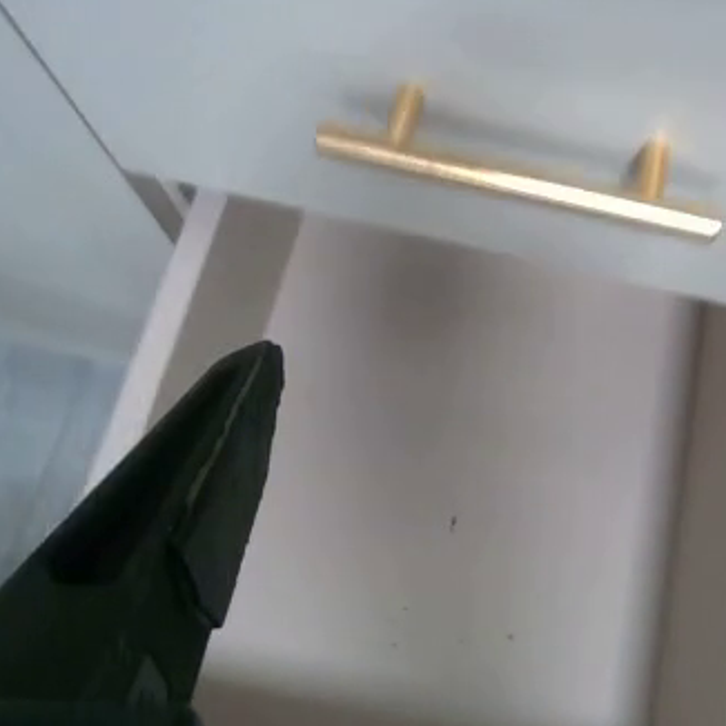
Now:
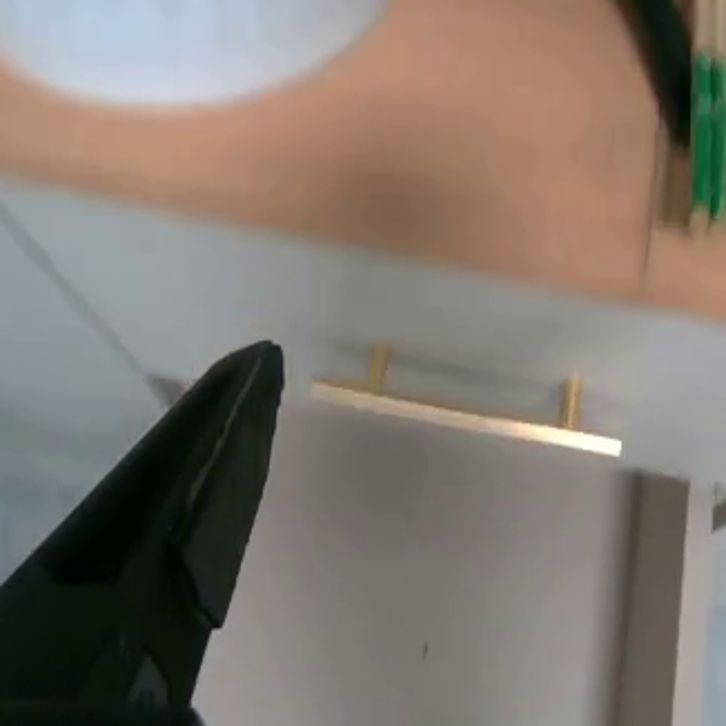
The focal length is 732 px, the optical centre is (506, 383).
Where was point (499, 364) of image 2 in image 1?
[559, 121]
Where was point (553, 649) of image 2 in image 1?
[596, 524]
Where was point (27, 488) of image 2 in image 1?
[31, 361]
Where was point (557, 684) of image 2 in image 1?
[600, 562]
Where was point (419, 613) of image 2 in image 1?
[446, 479]
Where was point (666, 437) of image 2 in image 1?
out of view
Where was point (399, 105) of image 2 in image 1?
out of view
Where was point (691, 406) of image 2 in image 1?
out of view
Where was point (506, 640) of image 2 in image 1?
[543, 512]
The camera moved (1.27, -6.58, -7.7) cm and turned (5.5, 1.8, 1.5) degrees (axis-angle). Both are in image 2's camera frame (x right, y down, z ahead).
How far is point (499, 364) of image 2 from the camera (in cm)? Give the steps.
Match in image 1: (559, 121)
Lens distortion: small
Corrected for the turn = (559, 121) rotated by (-5.5, -1.8, -1.5) degrees = (529, 197)
Parallax in y = 197 - 364 = -167 px
Pixels from centre = 197 - 383 = -186 px
Depth = (focal length × move down - pixels from centre × move ahead) / parallax = (732 × (-6.58) - (-186) × (-7.7)) / (-167) = (-4816.56 - 1432.2) / (-167) = -6248.76 / (-167) = 37.4 cm
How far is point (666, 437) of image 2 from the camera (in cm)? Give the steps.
Match in image 1: out of view, so can't triangulate
Depth ≈ 43.7 cm
